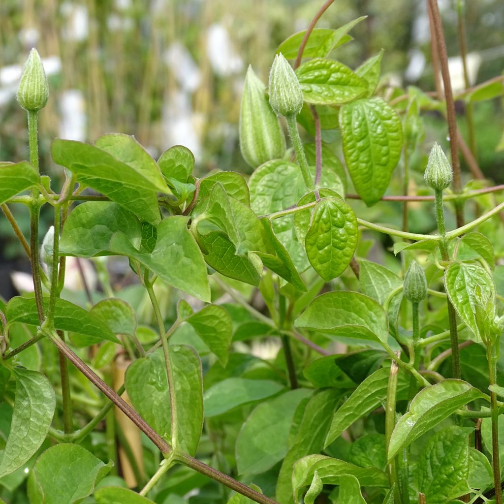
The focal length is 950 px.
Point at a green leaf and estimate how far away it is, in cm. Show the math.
Pixel: (112, 176)
Endpoints: (53, 143), (158, 205)
Apparent size = sqrt((158 - 53)^2 + (205 - 143)^2) = 122 px
Physical size ≈ 4.8 cm
Distance = focal length * physical size / apparent size = 950 * 4.8 / 122 = 37.4 cm
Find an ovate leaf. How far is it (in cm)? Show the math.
Pixel: (61, 318)
Endpoints: (7, 305), (118, 340)
Apparent size = sqrt((118 - 7)^2 + (340 - 305)^2) = 116 px
Physical size ≈ 5.3 cm
Distance = focal length * physical size / apparent size = 950 * 5.3 / 116 = 43.4 cm
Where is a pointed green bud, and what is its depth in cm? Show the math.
Pixel: (258, 124)
Endpoints: (249, 66), (265, 162)
Apparent size = sqrt((265 - 249)^2 + (162 - 66)^2) = 97 px
Physical size ≈ 5.4 cm
Distance = focal length * physical size / apparent size = 950 * 5.4 / 97 = 52.9 cm
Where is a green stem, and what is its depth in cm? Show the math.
Pixel: (299, 151)
Endpoints: (289, 116), (311, 190)
Apparent size = sqrt((311 - 289)^2 + (190 - 116)^2) = 77 px
Physical size ≈ 3.7 cm
Distance = focal length * physical size / apparent size = 950 * 3.7 / 77 = 45.6 cm
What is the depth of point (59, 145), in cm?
36.9
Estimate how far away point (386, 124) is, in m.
0.504
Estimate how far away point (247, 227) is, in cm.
42.4
